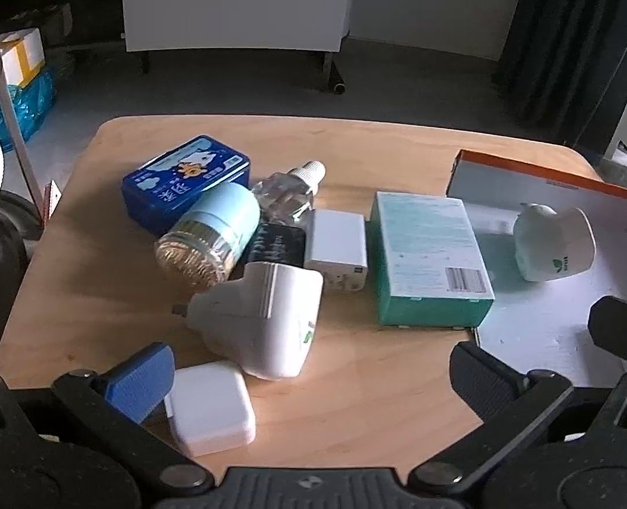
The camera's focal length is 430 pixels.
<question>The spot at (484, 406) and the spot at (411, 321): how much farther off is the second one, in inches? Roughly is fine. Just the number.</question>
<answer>6</answer>
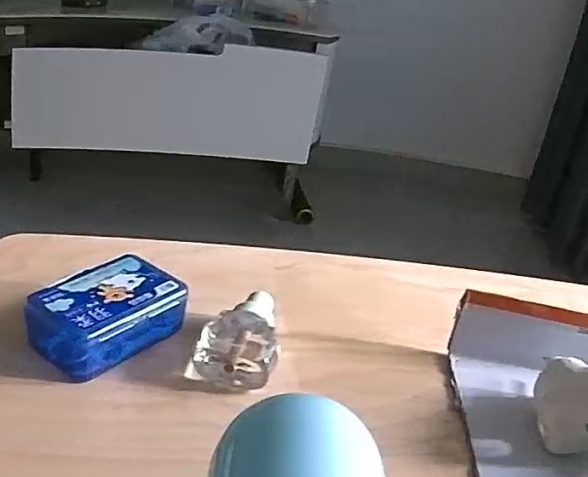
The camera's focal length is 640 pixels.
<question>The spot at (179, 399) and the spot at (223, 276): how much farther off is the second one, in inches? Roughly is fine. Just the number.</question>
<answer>5</answer>
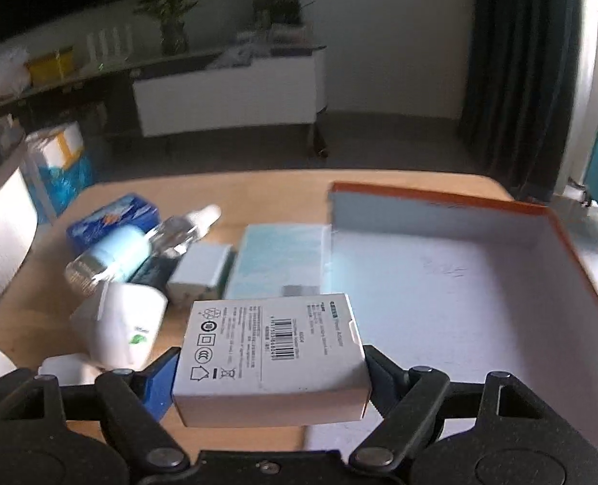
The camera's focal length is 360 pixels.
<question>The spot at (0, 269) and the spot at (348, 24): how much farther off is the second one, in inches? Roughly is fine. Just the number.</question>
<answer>32</answer>
